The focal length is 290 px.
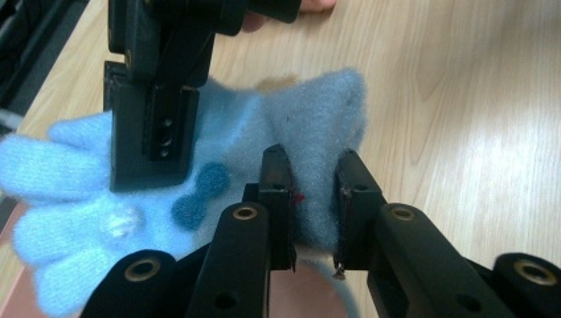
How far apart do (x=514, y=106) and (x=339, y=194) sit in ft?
0.71

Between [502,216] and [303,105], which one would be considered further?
[502,216]

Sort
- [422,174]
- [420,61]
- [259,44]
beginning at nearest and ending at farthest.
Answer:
[422,174] → [420,61] → [259,44]

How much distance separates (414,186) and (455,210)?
0.03 m

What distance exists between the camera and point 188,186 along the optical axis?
0.380 feet

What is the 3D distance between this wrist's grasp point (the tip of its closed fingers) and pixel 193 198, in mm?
46

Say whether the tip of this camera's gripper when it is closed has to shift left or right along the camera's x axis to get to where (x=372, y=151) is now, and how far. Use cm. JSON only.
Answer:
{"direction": "right", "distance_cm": 6.6}

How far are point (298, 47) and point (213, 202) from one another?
0.23 meters

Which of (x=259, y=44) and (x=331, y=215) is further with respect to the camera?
(x=259, y=44)

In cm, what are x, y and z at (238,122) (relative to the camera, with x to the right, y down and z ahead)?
(-1.5, -1.4, 10.8)

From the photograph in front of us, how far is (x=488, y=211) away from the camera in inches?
7.84

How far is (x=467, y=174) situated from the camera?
211 millimetres

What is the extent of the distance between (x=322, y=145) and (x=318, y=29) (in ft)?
0.79

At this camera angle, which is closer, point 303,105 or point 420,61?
point 303,105

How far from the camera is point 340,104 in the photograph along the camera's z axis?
9.1 centimetres

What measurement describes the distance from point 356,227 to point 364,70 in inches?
8.55

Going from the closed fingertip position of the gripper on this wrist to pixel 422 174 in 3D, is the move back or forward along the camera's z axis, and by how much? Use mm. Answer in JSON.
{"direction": "forward", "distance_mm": 107}

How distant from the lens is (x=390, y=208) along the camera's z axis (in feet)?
0.24

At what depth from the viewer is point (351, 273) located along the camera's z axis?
0.693 ft

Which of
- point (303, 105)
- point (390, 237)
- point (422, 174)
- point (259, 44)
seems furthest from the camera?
point (259, 44)

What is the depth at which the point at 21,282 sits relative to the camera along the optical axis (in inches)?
9.17

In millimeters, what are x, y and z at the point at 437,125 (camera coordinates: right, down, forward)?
(127, -27, 228)

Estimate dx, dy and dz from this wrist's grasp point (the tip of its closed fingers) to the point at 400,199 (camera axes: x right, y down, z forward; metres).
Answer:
(0.082, 0.024, 0.106)

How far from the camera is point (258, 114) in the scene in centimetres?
10.7

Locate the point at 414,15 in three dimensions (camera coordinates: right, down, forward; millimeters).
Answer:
(127, -134, 266)

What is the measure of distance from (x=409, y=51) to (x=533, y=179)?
0.457 ft

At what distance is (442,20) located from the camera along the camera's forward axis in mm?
256
